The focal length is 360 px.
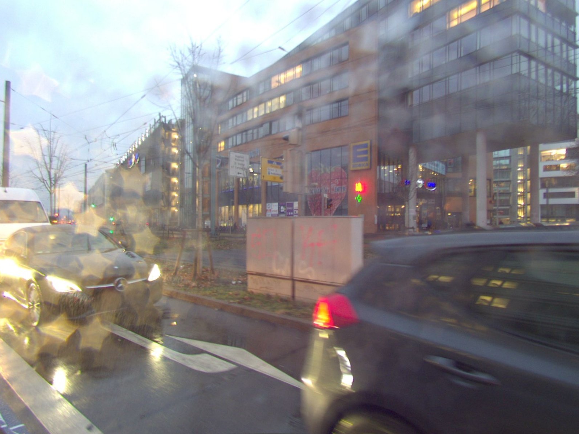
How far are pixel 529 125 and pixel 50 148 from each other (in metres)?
35.5

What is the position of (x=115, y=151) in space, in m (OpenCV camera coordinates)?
(-12.74, -4.68, 25.93)

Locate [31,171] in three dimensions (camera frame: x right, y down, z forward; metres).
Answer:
(-11.77, -2.01, 15.96)

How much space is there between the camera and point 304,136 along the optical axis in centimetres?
940

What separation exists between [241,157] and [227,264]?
59.7 feet

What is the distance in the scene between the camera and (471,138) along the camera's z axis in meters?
36.5

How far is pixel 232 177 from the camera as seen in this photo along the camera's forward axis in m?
30.2

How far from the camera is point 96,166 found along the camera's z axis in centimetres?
2863

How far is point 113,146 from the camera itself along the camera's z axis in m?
25.9

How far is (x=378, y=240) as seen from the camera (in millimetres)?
2037

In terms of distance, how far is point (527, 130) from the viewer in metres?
33.3

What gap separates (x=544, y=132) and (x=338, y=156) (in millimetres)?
19603

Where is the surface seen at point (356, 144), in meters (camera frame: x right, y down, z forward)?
(7.46, -7.78, 40.42)

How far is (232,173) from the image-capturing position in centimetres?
3014

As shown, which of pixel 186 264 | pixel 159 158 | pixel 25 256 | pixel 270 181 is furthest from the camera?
pixel 159 158

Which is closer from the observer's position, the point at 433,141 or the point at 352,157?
the point at 433,141

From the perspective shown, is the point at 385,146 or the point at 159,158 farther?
the point at 159,158

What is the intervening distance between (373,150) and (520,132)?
43.7 feet

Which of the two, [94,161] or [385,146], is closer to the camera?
[94,161]

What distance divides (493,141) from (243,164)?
85.2 feet

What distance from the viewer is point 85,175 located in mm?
50902

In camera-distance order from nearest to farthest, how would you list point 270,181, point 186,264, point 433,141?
point 186,264, point 270,181, point 433,141

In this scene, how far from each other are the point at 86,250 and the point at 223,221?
55507mm
